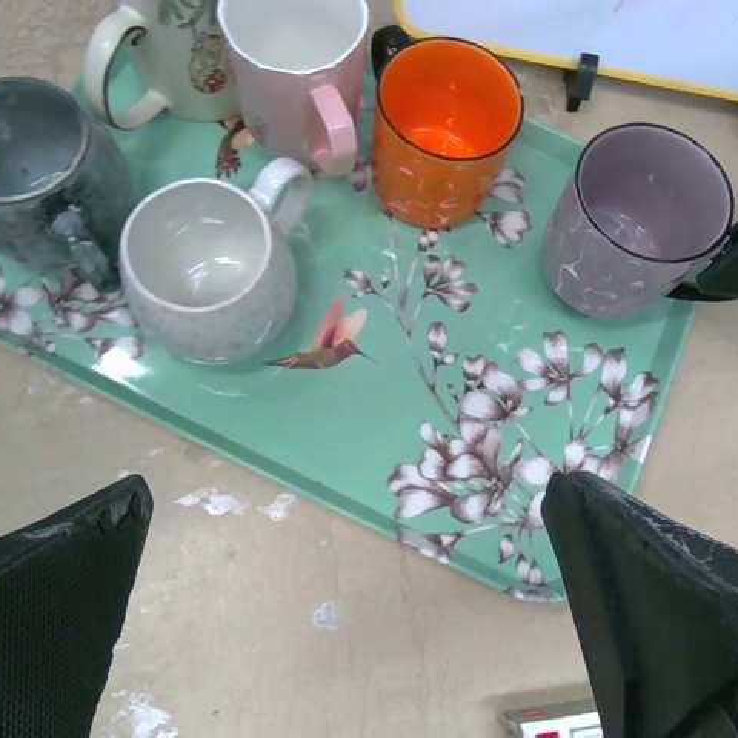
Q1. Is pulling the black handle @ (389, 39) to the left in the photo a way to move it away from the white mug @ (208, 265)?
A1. No.

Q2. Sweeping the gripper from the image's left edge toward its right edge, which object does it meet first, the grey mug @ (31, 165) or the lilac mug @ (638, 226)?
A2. The grey mug.

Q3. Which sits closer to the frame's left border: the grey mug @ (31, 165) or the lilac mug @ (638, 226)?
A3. The grey mug.

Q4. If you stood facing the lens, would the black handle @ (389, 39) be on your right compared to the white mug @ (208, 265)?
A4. No.

